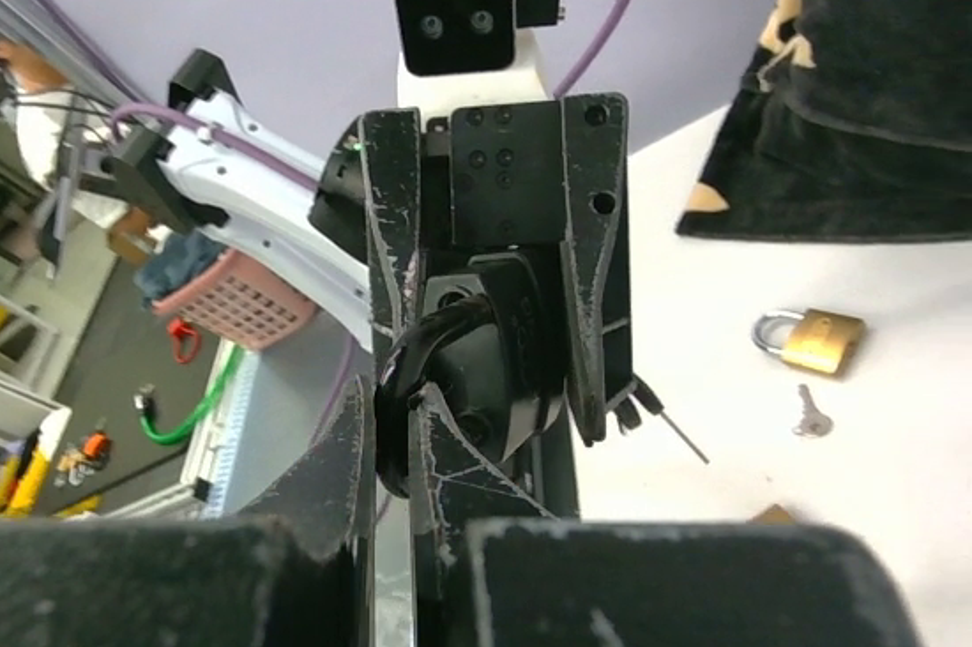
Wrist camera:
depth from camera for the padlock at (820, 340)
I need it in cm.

approx. 50.1 cm

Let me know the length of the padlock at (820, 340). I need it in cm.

approx. 7.7 cm

